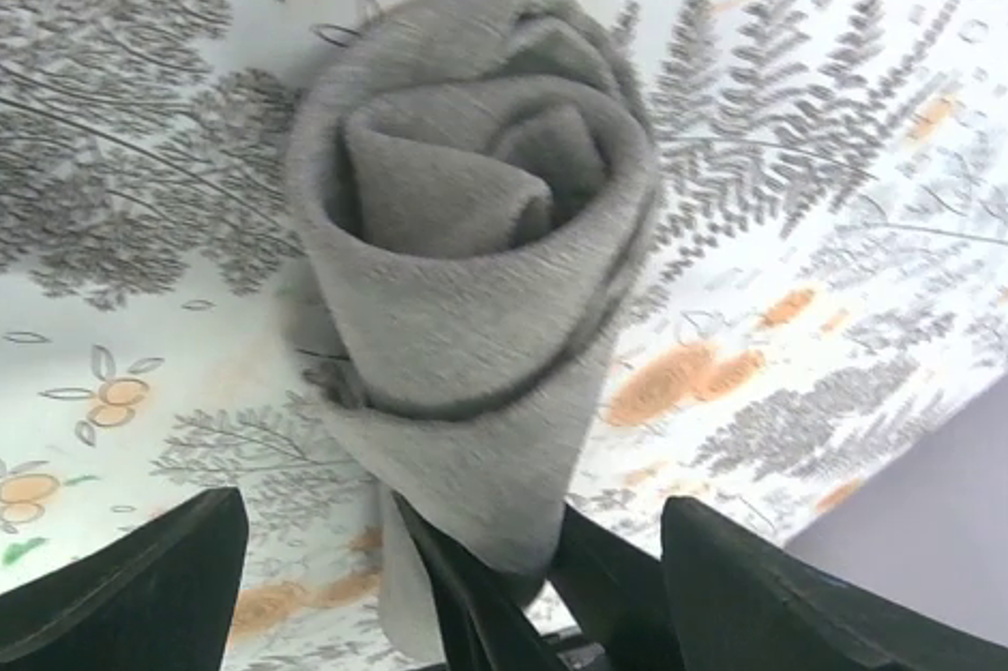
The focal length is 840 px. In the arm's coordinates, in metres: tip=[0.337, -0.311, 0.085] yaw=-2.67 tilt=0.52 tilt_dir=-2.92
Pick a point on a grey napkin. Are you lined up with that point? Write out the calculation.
Grey napkin: at (470, 176)
Where the gripper would land: (392, 416)
Gap right in the image: about 0.023 m
Gap up in the image: about 0.040 m
Image right, in the arm's axes = (cos(yaw), sin(yaw)) = (cos(-2.67), sin(-2.67)) = (-0.891, -0.454)
Image up, in the arm's axes = (-sin(yaw), cos(yaw)) = (0.454, -0.891)
Move = gap right * image right + gap up * image up = 0.023 * (-0.891, -0.454) + 0.040 * (0.454, -0.891) = (-0.002, -0.046) m
Target = tip + move = (0.337, -0.311) + (-0.002, -0.046) = (0.335, -0.357) m
Length of the move = sqrt((-0.002)^2 + (-0.046)^2) = 0.046 m
Lined up (within 0.02 m)? 0.046 >= 0.02, so no
